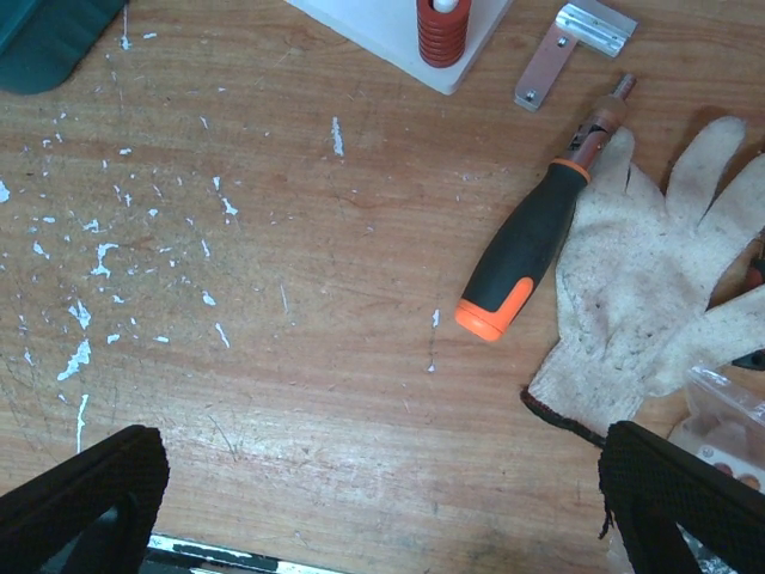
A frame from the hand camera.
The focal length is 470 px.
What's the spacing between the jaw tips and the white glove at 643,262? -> ~259 millimetres
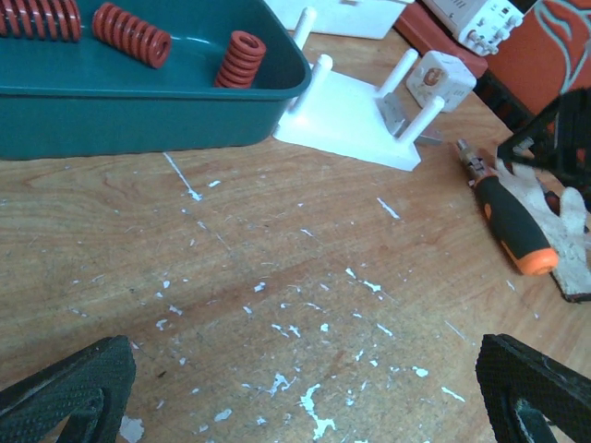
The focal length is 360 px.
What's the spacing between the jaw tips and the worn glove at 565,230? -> ~449 millimetres
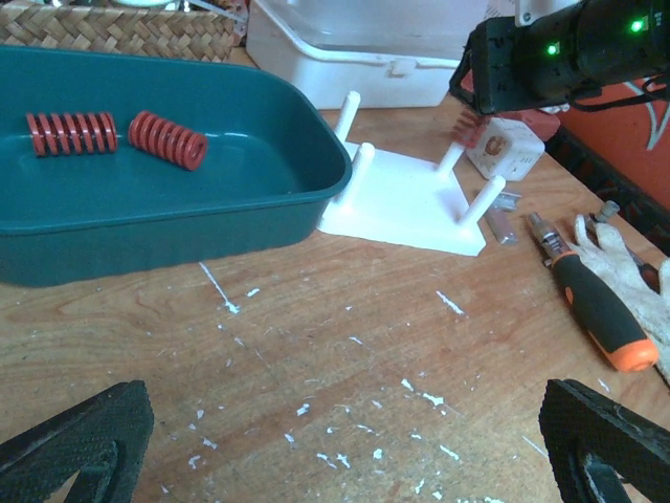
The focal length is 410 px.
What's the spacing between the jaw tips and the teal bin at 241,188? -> ~269 millimetres
